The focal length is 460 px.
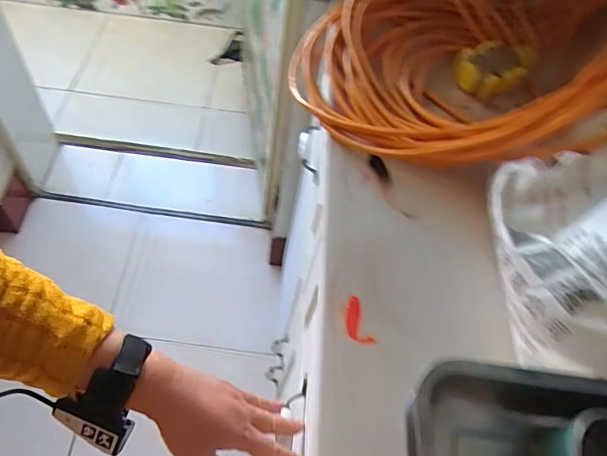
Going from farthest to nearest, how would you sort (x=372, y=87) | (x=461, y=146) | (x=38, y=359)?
(x=372, y=87)
(x=461, y=146)
(x=38, y=359)

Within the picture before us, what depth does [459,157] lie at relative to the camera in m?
0.545

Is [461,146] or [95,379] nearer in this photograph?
[95,379]

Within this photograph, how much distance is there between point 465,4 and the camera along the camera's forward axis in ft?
2.322

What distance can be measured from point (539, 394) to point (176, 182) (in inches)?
59.15

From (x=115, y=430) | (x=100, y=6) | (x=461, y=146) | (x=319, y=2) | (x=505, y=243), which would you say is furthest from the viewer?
(x=100, y=6)

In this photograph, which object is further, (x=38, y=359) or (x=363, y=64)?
(x=363, y=64)

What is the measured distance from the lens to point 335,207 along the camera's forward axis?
1.922 feet

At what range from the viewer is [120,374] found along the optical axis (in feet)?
1.185

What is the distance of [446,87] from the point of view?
662 mm

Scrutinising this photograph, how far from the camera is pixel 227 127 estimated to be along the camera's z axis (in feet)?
6.079

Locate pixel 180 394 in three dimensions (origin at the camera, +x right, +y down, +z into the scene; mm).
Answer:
(-110, 148, 390)

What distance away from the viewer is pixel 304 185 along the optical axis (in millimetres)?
1240

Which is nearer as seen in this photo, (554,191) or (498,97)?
(554,191)

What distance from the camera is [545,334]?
1.381 feet

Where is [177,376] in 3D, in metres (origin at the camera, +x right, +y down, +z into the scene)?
(-0.114, 0.134, 0.395)

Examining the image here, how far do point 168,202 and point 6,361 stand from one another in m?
1.321

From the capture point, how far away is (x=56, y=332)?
350 millimetres

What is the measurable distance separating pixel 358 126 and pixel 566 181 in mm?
227

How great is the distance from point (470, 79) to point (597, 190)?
0.235 m

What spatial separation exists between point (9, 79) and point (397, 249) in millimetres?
1566

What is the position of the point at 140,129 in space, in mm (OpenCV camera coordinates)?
(-750, -441, 2060)
